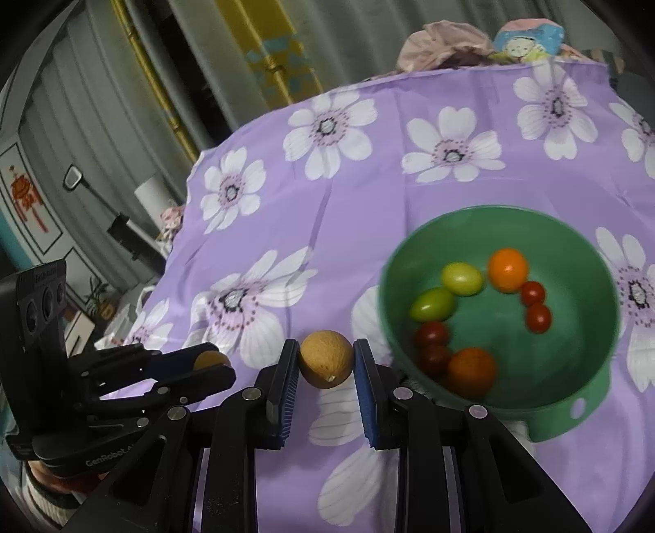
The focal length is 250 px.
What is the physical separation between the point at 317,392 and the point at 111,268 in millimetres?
2450

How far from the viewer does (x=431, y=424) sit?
0.201 feet

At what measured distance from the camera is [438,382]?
18.0 cm

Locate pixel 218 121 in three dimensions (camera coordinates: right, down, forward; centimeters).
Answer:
(-48.6, -72.0, 89.6)

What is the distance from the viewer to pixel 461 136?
1.454ft

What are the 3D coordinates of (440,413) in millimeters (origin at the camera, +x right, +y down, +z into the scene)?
(37, 43, 68)

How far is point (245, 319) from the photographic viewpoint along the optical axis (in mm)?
335

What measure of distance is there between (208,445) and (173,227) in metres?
0.874

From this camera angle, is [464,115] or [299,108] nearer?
[464,115]

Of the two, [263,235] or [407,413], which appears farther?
[263,235]

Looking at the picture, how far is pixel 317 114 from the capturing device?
0.527 meters

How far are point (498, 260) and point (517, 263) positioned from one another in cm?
2.0

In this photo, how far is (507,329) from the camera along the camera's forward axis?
0.191 meters

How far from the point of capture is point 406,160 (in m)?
0.493

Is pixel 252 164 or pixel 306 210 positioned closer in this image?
pixel 306 210

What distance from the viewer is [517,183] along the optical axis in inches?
12.80

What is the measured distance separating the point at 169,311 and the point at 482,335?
20.79 inches

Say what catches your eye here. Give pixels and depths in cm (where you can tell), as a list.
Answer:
- tan round fruit (326,359): 10.5 cm
- green bowl (573,254)
- wall (122,123)
